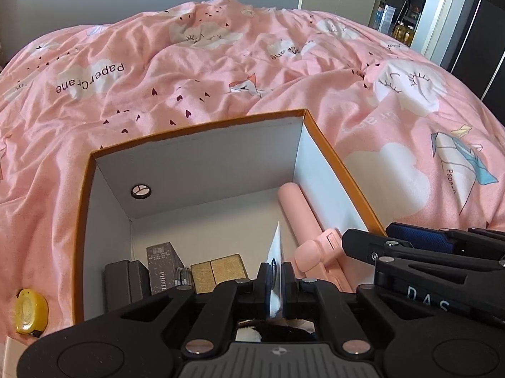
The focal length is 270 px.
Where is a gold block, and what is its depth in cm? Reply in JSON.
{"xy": [218, 272], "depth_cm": 21.1}
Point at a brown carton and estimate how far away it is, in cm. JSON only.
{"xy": [165, 265], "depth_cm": 20.8}
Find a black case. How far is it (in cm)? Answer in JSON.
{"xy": [125, 283], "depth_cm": 17.8}
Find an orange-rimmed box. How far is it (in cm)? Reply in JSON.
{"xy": [313, 163], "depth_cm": 26.1}
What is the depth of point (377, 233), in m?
0.180
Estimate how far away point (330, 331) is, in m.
0.069
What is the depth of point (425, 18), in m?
2.268
